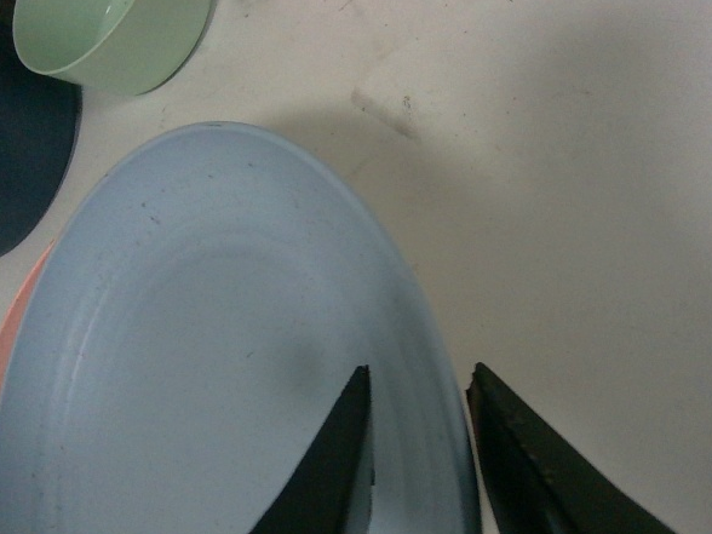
The blue plate seen at (216, 368) is how far from the camera? (Use skip if it's out of view.)

6.2 inches.

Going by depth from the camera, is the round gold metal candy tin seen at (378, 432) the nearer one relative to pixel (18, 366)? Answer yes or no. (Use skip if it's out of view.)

skip

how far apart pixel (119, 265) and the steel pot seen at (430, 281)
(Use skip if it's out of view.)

skip

Depth to pixel (258, 87), please.

9.3 inches.

